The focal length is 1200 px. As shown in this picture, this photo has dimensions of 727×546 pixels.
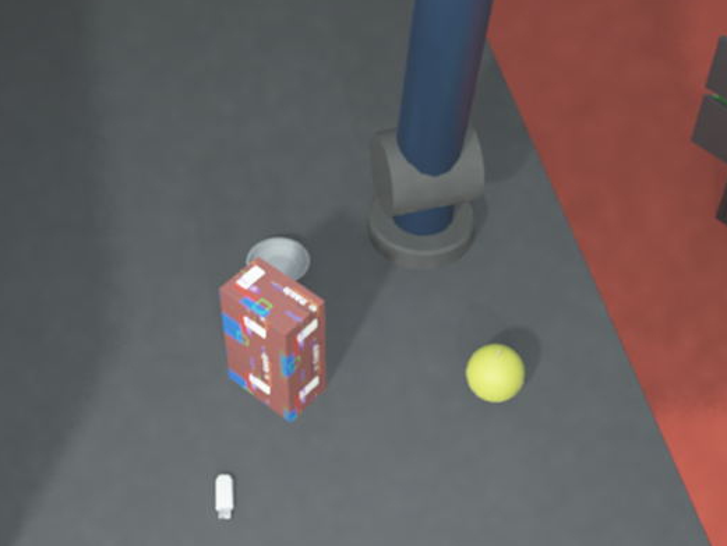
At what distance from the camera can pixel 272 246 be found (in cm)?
154.2

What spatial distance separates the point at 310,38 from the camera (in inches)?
72.39

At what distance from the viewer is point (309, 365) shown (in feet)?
4.39

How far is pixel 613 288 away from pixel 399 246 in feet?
3.88

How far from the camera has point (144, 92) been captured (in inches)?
68.92

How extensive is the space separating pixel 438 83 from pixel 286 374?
0.36 metres

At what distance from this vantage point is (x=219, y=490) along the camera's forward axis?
1308mm

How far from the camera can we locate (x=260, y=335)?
129.7 cm

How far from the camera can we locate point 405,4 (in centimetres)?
189.7

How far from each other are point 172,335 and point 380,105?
49.6 cm

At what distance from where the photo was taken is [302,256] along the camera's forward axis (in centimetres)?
153.0

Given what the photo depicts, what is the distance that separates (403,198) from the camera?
144.3cm

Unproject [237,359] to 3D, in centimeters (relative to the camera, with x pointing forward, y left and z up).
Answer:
(137.3, 14.3, -9.9)

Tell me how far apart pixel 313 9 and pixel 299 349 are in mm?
770

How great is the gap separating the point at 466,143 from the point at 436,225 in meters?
0.12

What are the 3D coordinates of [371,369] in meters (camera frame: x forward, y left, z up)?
(1.430, -0.010, -0.114)

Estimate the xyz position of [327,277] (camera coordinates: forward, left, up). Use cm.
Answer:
(152.3, 4.6, -0.5)
